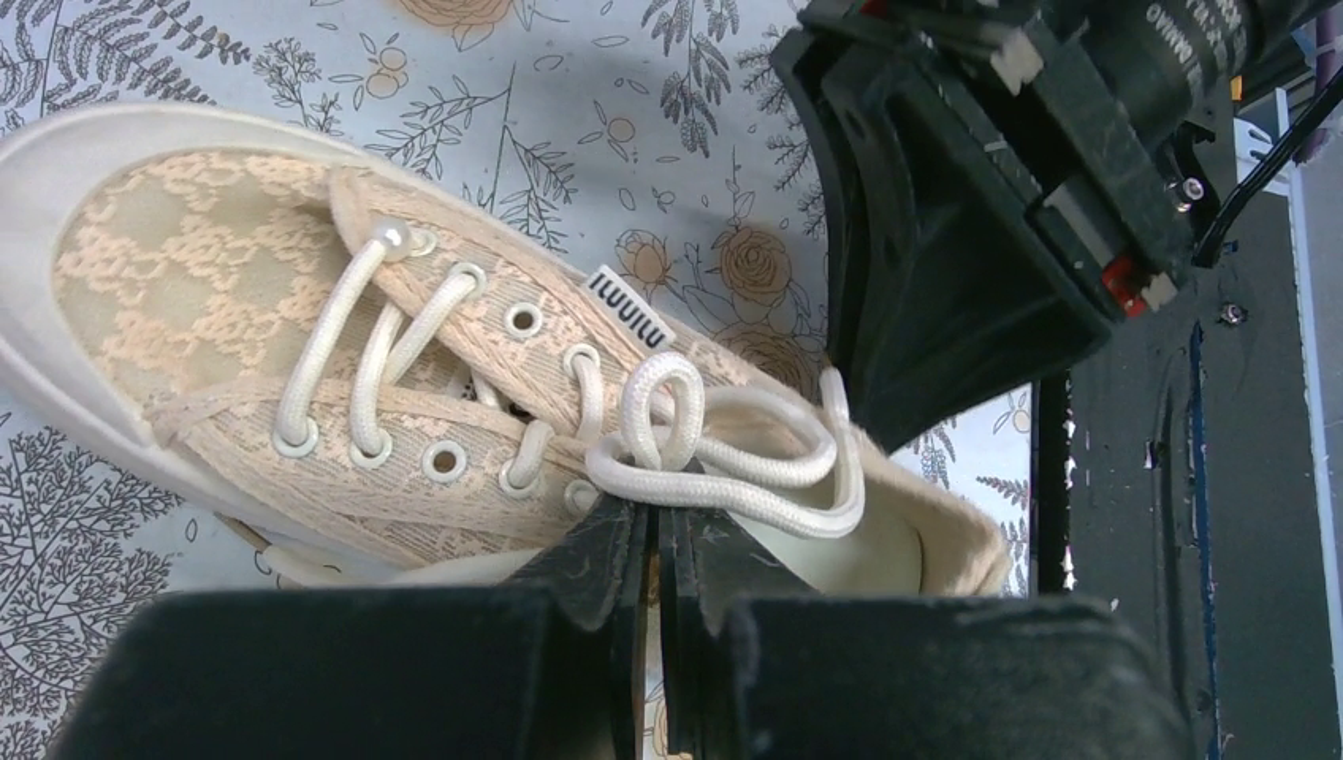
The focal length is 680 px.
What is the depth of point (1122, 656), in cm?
3.1
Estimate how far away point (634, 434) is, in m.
0.116
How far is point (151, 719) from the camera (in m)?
0.029
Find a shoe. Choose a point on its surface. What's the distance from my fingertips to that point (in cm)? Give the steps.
Where the fingertips would meet: at (664, 473), depth ~ 14.9 cm
Shoe: at (292, 333), depth ~ 15.0 cm
Forward = object depth - fingertip depth = 15.0 - 14.9 = 0.1 cm
Right of the fingertips ~ -8.3 cm
Down from the fingertips ~ -3.1 cm
Straight-line distance = sqrt(forward**2 + right**2 + down**2) = sqrt(0.1**2 + (-8.3)**2 + (-3.1)**2) = 8.9 cm
